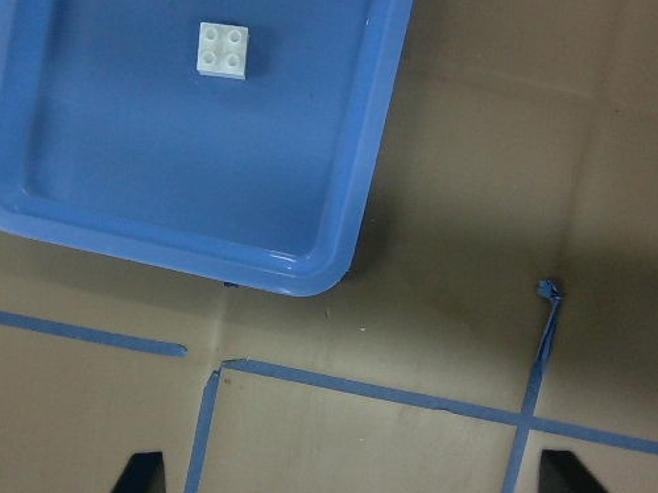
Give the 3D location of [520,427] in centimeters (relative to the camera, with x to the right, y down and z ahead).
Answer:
(14.6, 13.9, 47.6)

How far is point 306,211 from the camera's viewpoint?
445 mm

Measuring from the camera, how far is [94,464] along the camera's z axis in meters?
0.458

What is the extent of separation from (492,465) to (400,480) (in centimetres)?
7.2

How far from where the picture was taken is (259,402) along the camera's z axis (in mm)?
461

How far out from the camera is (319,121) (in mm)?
439

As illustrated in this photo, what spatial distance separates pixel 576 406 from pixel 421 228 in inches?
7.25

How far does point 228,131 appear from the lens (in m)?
0.435

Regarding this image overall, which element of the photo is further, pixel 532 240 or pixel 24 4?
pixel 532 240

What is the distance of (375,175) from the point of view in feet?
1.466

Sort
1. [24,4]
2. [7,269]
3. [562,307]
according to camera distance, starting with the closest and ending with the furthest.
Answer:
[24,4] < [7,269] < [562,307]

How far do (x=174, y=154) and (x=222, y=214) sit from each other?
0.178ft

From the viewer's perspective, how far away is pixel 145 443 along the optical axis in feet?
1.506

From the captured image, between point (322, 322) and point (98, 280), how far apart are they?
0.168 m

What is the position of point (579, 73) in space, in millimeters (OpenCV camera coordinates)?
(181, -126, 448)

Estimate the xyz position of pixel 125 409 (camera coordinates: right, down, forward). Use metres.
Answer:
(-0.152, 0.122, 0.455)

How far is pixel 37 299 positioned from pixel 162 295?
0.091 m

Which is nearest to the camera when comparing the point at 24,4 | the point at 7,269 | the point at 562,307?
the point at 24,4

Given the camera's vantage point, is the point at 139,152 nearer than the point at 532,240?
Yes

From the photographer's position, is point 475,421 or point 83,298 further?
point 475,421

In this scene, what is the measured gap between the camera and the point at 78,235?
406 millimetres

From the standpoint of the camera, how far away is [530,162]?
454 mm

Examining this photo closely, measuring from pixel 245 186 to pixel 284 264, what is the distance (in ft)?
0.207
